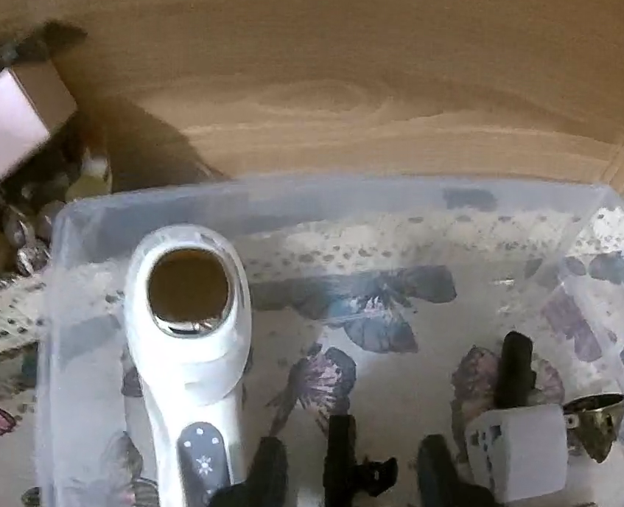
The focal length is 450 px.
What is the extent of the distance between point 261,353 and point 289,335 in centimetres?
1.6

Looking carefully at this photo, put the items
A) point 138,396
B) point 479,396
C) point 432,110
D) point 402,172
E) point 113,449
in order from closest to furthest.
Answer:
1. point 113,449
2. point 138,396
3. point 479,396
4. point 432,110
5. point 402,172

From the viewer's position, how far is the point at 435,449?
0.106 metres

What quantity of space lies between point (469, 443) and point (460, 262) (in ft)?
0.362

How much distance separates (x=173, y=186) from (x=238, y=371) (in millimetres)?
166

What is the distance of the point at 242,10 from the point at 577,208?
203 mm

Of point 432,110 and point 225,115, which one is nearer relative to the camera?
point 225,115

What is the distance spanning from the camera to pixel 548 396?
0.197 metres

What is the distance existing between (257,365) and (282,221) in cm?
6.2

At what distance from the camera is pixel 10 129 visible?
0.458 feet

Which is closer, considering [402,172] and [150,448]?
[150,448]

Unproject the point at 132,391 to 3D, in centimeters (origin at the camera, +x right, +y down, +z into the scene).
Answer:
(-7.6, 5.4, 17.2)

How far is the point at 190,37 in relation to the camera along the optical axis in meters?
0.207

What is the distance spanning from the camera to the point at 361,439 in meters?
0.171

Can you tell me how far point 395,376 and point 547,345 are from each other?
9.5 cm

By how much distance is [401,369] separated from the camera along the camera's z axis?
7.76 inches

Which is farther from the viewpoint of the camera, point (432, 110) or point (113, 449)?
point (432, 110)

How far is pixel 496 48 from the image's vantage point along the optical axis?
254 millimetres

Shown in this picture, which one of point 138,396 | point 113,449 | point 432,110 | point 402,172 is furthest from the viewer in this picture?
point 402,172

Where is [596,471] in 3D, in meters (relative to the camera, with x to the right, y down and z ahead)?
(0.141, 0.103, 0.172)

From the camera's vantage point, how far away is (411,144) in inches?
11.86

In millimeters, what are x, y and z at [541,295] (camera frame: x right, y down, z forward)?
(136, 21, 244)

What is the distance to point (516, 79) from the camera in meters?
0.276
